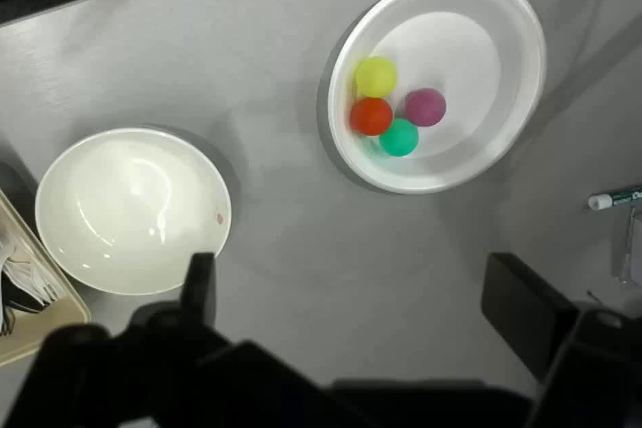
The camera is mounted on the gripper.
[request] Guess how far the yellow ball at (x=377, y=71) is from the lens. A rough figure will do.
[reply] around 19 inches
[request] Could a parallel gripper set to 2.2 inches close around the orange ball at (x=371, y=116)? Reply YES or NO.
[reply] YES
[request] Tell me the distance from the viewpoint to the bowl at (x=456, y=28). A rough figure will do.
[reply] around 20 inches
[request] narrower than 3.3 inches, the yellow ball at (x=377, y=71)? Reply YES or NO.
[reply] YES
